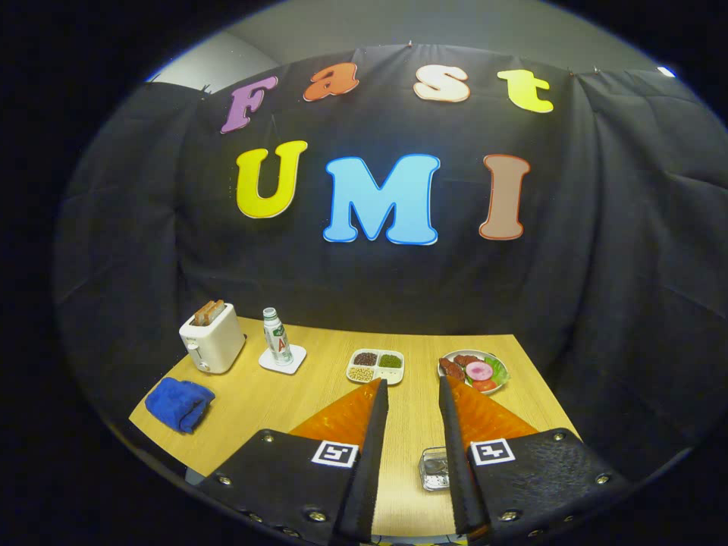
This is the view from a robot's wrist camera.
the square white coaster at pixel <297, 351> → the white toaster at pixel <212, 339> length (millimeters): 273
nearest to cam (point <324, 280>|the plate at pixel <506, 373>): plate at pixel <506, 373>
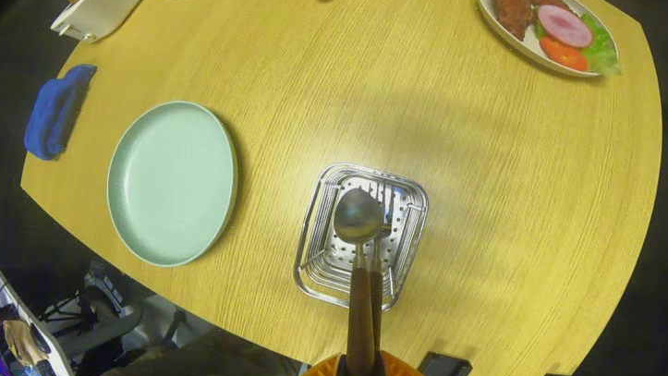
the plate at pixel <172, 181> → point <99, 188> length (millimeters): 187
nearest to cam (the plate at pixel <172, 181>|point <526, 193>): point <526, 193>
